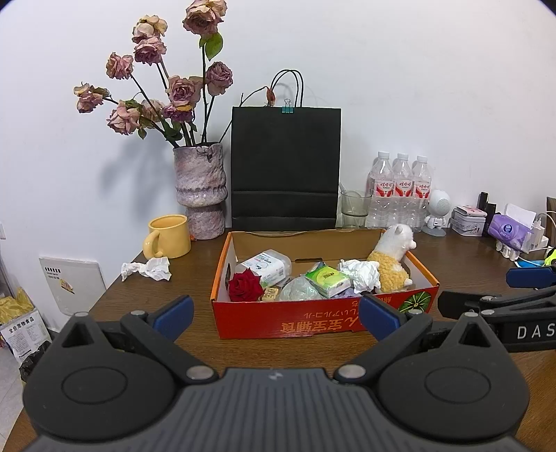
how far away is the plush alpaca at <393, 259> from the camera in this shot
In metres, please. Looks like 0.430 metres.
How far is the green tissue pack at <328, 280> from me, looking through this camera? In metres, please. I'd estimate 0.411 metres.
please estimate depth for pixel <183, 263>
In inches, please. Roughly 21.9 inches.
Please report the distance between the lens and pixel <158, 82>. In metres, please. 0.605 metres, roughly.
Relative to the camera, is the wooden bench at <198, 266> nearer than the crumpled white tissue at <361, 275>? no
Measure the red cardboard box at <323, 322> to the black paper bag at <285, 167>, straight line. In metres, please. Around 0.380 metres.
